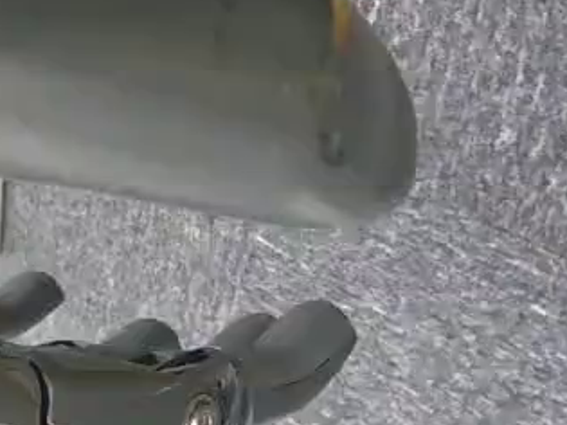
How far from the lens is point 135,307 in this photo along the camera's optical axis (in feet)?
3.495

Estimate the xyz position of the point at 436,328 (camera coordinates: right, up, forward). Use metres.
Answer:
(0.133, -0.102, 0.750)

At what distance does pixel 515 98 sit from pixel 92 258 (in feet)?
2.196

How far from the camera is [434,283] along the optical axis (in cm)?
73.6

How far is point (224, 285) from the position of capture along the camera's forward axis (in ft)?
3.055

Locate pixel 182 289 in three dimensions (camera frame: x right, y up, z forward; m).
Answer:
(-0.129, -0.095, 0.985)

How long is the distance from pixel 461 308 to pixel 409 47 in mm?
231

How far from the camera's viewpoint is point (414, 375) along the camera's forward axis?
2.554 feet

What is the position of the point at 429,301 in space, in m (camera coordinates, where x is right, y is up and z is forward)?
(0.126, -0.078, 0.745)

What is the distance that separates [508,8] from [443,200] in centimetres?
17.3

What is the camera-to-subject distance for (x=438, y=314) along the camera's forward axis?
743mm

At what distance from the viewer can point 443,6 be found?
0.656 metres

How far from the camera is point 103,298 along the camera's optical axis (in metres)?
1.112

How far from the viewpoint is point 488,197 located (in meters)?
0.680

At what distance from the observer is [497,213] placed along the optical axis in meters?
0.677
